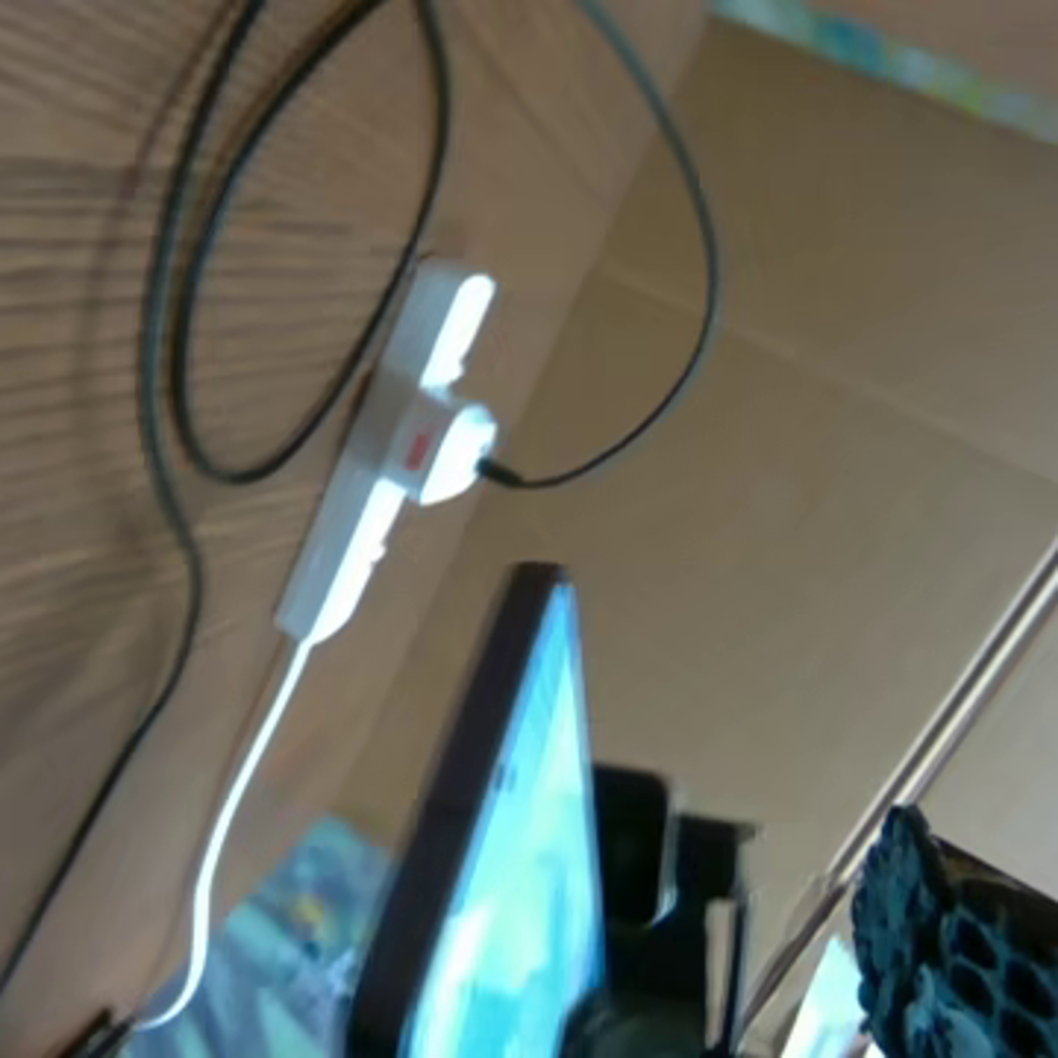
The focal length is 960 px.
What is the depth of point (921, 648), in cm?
76.6
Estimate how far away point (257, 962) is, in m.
1.026
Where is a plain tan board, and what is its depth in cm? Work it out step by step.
Location: (968, 268)
Edges: (871, 386), (982, 126)
Size in pixels = √((982 - 871)² + (386 - 126)²) = 283 px
Real size ≈ 19.9 cm
Distance from the camera = focal length · real size / size in pixels = 960 · 19.9 / 283 = 67.5 cm
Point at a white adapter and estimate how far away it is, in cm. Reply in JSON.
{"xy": [421, 439], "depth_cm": 44.3}
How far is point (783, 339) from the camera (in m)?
0.759
